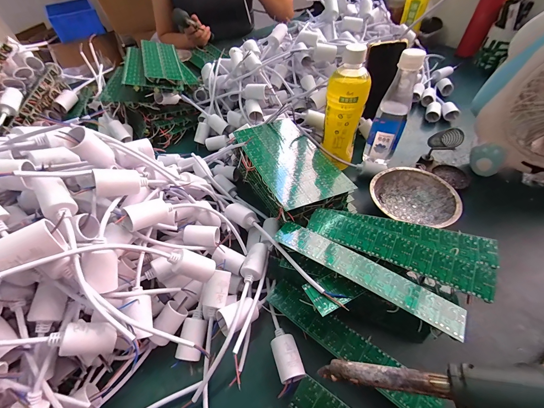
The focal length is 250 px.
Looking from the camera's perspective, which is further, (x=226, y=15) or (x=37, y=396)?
(x=226, y=15)

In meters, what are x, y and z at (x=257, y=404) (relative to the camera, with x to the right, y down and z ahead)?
(-0.017, 0.222, 0.270)

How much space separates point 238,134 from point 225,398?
37.3cm

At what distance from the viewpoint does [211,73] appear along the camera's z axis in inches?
22.10

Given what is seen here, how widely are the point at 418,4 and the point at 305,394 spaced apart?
0.94 m

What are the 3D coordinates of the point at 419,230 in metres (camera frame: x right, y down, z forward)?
(0.181, 0.034, 0.316)

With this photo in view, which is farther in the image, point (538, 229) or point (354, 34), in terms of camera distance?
point (354, 34)

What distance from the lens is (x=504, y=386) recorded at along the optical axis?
15.6 cm

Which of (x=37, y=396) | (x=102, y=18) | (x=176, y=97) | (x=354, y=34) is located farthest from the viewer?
(x=102, y=18)

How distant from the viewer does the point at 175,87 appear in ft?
1.67

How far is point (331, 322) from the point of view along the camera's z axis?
30.2cm

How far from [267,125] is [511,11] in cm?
67.6

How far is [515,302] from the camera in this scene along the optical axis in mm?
328

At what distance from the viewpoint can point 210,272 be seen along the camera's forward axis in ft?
0.96

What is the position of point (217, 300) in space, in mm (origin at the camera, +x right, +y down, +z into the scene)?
(-64, 113, 286)

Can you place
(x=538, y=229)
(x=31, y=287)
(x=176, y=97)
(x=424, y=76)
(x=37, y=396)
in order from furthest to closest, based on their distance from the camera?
(x=424, y=76) → (x=176, y=97) → (x=538, y=229) → (x=31, y=287) → (x=37, y=396)

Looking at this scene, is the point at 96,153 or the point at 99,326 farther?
the point at 96,153

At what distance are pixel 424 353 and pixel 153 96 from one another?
620 millimetres

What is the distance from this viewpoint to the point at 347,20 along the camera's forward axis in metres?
0.59

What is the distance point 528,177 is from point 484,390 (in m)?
0.46

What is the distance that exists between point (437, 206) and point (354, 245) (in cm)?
20.7

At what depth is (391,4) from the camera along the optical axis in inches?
32.26

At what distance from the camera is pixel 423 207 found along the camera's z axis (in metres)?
0.43
